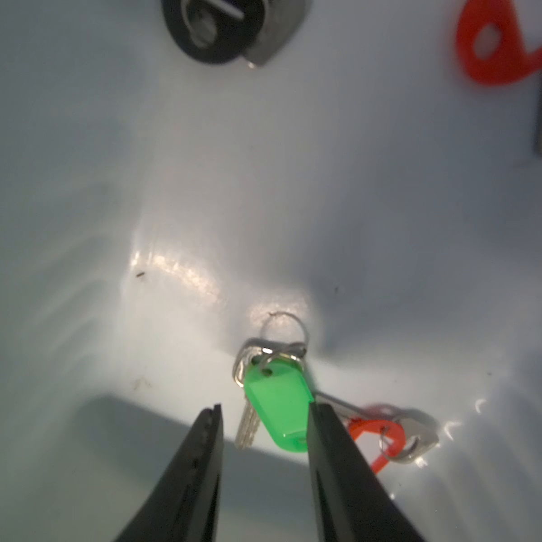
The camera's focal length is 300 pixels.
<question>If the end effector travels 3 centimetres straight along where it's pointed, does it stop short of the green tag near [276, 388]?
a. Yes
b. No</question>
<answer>b.</answer>
